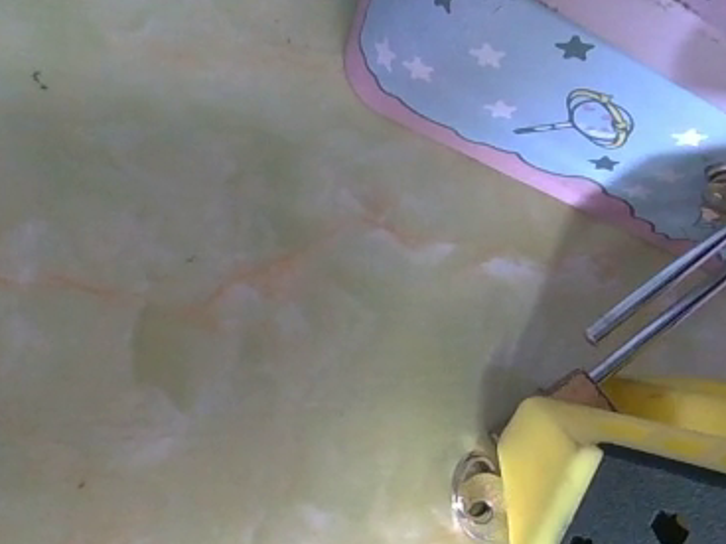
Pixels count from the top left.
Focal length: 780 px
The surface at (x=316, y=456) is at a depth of 158 millimetres.
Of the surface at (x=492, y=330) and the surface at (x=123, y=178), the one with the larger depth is the surface at (x=492, y=330).
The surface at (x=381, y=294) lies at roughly 171 millimetres from the camera.
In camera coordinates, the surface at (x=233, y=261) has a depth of 158 millimetres.
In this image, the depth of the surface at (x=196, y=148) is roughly 159 millimetres.
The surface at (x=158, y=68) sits 158 millimetres from the camera.
